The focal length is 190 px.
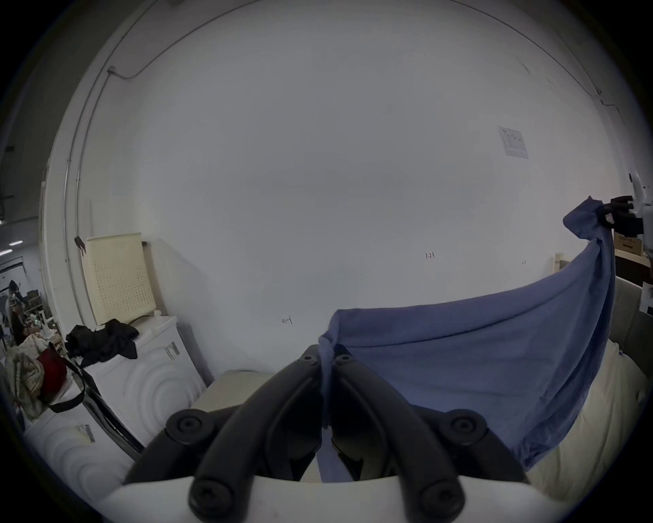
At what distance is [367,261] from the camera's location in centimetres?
75.7

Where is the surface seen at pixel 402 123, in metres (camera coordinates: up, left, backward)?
(0.585, -0.317, -0.637)

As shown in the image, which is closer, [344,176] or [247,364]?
[344,176]

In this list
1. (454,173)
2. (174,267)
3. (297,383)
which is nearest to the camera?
(297,383)

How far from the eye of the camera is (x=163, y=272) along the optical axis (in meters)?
0.882

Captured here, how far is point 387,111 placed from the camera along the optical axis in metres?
0.631

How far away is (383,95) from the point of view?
61.5 cm

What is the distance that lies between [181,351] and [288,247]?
807 millimetres

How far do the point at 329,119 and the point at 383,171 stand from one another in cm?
31.5

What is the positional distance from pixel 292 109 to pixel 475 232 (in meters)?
0.971

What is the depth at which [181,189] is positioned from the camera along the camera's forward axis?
0.776m

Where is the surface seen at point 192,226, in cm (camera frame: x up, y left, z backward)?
(17.7, 67.0, -80.7)

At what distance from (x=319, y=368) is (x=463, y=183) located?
917 millimetres

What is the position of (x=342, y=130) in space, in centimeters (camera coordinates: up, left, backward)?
(53.3, -6.3, -66.9)

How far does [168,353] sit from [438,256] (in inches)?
52.33

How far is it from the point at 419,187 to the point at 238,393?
117.2 centimetres

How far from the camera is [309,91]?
2.086 ft

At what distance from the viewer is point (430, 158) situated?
0.656 m

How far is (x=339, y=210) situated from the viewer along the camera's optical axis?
0.732 meters

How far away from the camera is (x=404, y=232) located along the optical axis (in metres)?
0.724

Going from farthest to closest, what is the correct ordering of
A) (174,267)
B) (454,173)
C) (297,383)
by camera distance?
(174,267) > (454,173) > (297,383)

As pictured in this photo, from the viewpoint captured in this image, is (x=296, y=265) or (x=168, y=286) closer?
(x=296, y=265)

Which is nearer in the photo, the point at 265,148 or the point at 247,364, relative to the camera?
the point at 265,148
